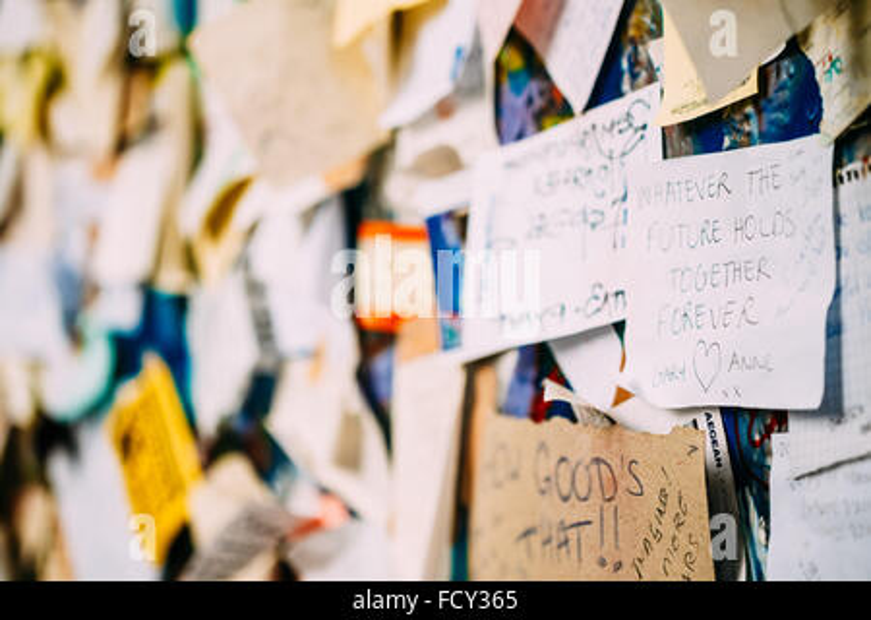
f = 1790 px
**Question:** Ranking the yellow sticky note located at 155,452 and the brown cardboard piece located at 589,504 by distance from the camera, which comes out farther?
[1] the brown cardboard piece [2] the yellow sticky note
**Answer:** 2

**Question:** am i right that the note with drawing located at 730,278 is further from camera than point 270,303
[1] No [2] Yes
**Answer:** 1

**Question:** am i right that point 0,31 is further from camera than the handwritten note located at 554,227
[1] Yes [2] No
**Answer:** 1

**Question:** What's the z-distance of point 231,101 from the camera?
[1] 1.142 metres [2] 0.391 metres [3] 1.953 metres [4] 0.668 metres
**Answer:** 1

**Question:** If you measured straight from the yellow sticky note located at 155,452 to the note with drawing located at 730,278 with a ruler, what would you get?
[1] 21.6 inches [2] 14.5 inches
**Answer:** 1

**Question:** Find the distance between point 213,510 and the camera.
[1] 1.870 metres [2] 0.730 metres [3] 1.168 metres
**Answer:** 3

